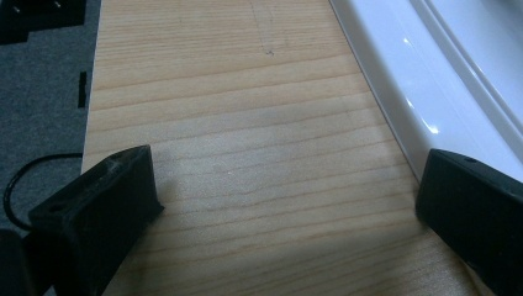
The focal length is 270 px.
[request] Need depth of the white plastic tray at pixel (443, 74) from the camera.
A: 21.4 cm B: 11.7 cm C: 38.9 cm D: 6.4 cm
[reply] B: 11.7 cm
